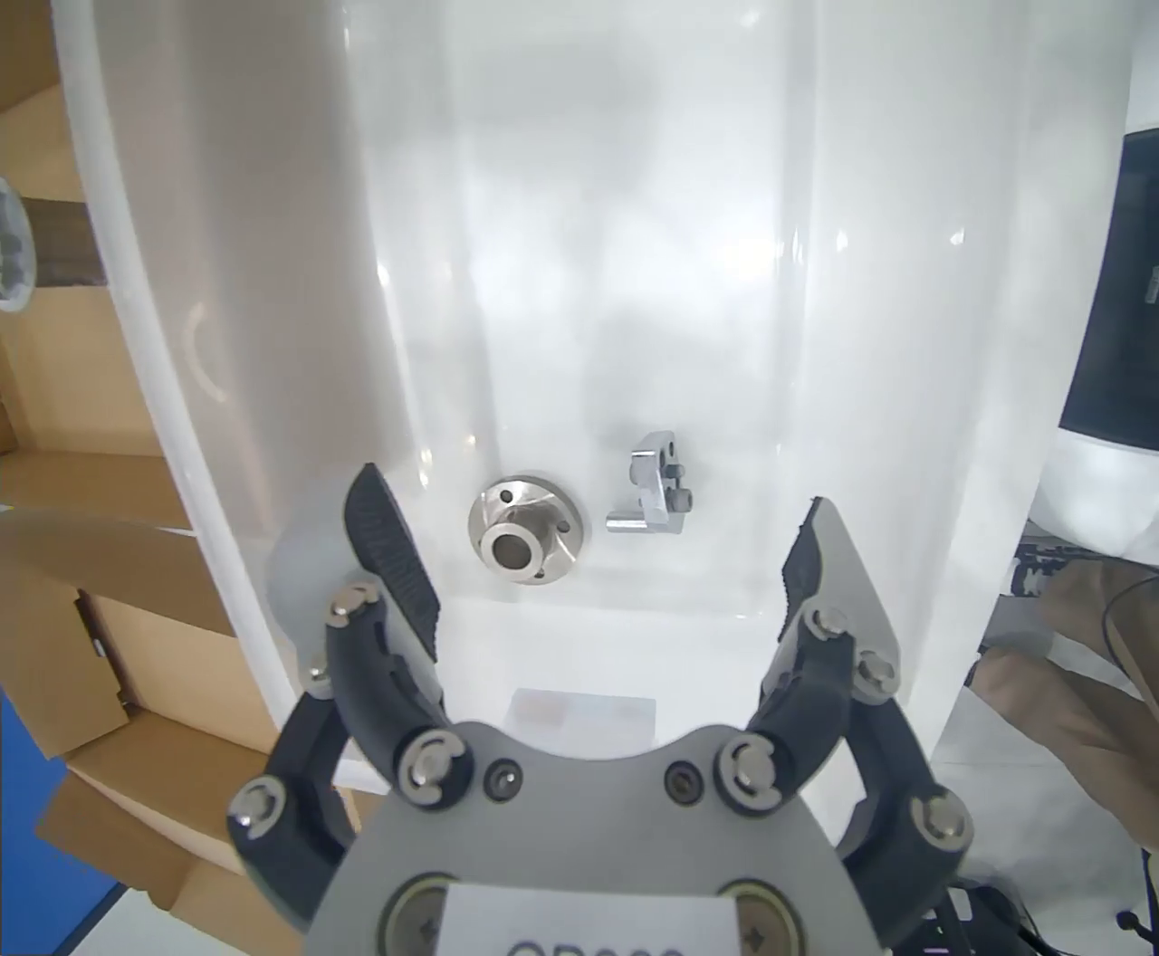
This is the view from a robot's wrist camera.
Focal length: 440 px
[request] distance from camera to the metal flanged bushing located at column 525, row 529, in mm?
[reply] around 192mm
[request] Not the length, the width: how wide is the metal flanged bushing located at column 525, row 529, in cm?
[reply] around 4.9cm
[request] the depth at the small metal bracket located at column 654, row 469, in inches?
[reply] around 6.8in
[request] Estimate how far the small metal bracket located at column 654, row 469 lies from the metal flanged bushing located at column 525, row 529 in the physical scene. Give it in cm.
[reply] around 6.2cm
